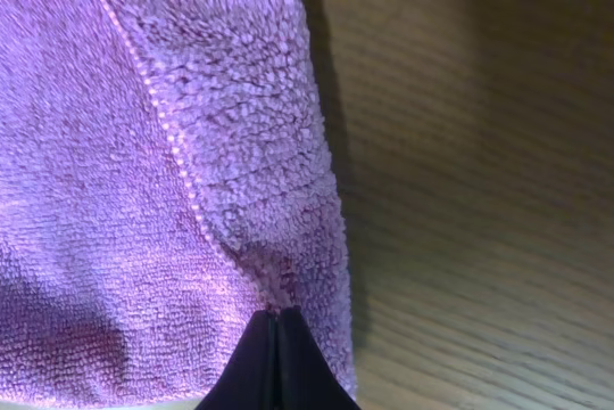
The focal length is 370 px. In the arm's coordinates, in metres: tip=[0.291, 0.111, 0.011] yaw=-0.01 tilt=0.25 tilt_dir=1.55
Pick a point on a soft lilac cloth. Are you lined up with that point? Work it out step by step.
Soft lilac cloth: at (126, 218)
Spot straight below the gripper: (270, 305)
Offset right in the picture ≈ -0.041 m
Offset up in the picture ≈ 0.029 m
Picture right, in the arm's axes = (cos(yaw), sin(yaw)) = (cos(-0.01), sin(-0.01)) = (1.000, -0.010)
Picture up, in the arm's axes = (-sin(yaw), cos(yaw)) = (0.010, 1.000)
Move = offset right × picture right + offset up × picture up = -0.041 × (1.000, -0.010) + 0.029 × (0.010, 1.000) = (-0.041, 0.029) m
Target = tip + move = (0.291, 0.111) + (-0.041, 0.029) = (0.250, 0.140) m
Distance to move = √((-0.041)² + 0.029²) = 0.050 m
Lined up (within 0.02 m)? 0.050 ≥ 0.02, so no
